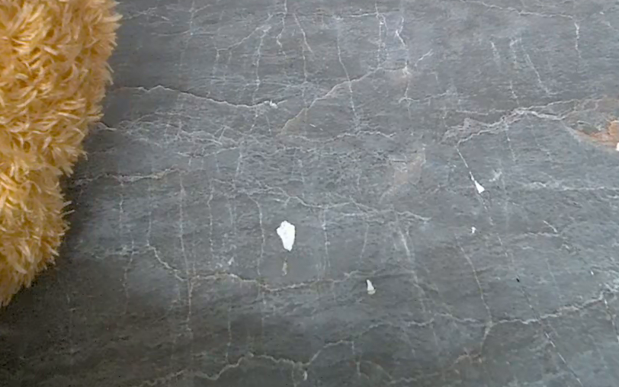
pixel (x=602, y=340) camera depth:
6.1 inches
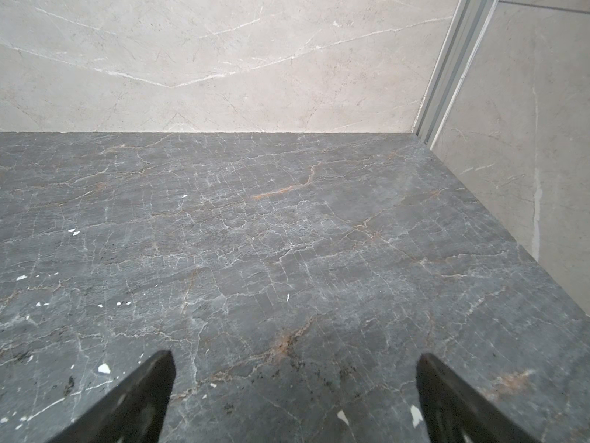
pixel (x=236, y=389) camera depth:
6.5 inches
